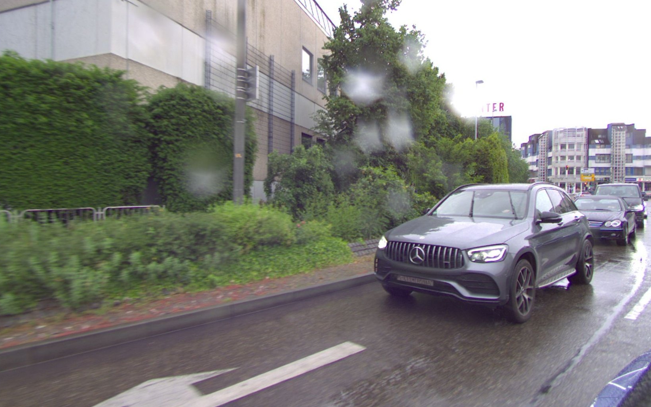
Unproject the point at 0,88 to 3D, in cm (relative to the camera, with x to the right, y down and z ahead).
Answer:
(-610, -207, 700)

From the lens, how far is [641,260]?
8.89 meters

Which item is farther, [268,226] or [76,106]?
[76,106]

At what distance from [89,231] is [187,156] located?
5.14 meters

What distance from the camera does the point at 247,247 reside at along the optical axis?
632 cm

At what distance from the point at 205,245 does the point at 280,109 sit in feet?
46.3

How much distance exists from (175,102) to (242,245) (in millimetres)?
4949

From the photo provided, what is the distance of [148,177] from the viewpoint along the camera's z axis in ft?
36.0

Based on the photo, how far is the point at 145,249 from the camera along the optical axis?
4981 mm

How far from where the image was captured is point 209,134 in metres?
10.1

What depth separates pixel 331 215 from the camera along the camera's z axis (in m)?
8.61

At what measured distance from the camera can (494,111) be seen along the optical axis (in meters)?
54.2

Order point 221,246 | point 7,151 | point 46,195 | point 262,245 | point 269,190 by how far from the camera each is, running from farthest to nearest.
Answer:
1. point 269,190
2. point 46,195
3. point 7,151
4. point 262,245
5. point 221,246

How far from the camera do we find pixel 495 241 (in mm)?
4502

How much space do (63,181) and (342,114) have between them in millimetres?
11794

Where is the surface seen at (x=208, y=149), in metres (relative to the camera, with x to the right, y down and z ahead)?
(-3.06, -1.36, 10.12)

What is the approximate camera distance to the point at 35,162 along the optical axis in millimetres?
7535

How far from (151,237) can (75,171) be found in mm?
4301

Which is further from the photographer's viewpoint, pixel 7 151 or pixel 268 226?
pixel 7 151

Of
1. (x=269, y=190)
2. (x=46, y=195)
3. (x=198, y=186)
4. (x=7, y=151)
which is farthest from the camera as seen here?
(x=269, y=190)

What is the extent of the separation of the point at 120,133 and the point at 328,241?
5349mm

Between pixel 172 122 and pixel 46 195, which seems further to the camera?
pixel 172 122

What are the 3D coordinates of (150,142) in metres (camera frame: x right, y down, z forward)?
(-4.30, -1.43, 9.37)
